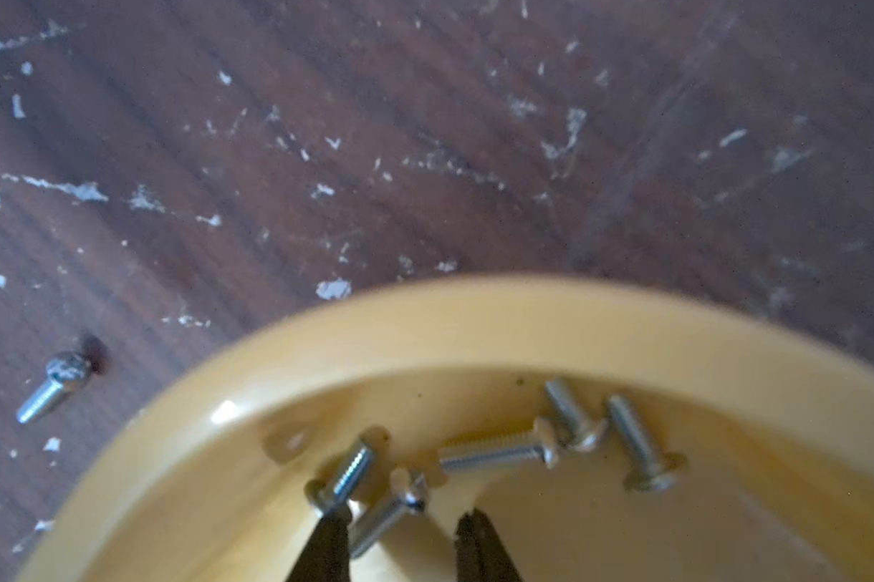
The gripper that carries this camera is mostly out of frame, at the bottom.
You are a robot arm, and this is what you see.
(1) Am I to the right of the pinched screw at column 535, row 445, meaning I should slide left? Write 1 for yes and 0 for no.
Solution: 0
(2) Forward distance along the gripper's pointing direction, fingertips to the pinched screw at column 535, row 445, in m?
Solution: ~0.007 m
